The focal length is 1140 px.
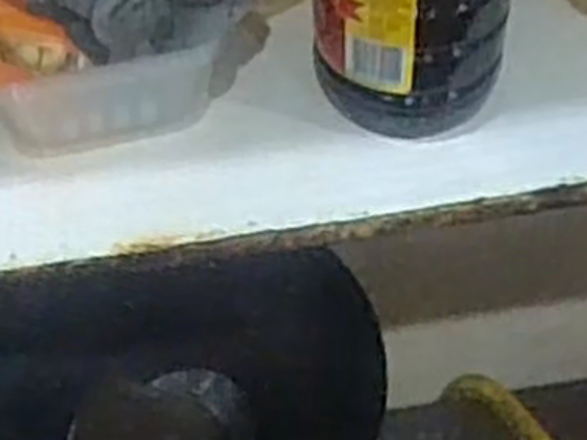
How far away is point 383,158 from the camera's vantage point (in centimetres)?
61.7

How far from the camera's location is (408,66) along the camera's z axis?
58.5 centimetres

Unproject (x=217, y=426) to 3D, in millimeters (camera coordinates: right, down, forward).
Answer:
(-56, 153, 829)

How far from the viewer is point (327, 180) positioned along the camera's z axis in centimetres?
60.9

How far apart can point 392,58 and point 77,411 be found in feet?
1.255

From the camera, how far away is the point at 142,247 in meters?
0.566

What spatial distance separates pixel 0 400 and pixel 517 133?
41.5 centimetres

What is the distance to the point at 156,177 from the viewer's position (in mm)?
616

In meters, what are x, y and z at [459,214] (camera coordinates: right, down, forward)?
(0.083, -0.002, 0.585)

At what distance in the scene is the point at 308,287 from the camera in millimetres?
845

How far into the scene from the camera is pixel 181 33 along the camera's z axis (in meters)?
0.595

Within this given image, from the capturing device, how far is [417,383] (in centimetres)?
107.7

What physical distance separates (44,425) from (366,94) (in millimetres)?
358

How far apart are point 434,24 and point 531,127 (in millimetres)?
87

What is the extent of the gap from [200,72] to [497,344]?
576 millimetres

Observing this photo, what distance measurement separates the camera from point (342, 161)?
0.618 m

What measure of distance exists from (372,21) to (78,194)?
0.580 ft

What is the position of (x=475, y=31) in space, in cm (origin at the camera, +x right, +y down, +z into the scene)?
(9.2, -9.5, 60.1)
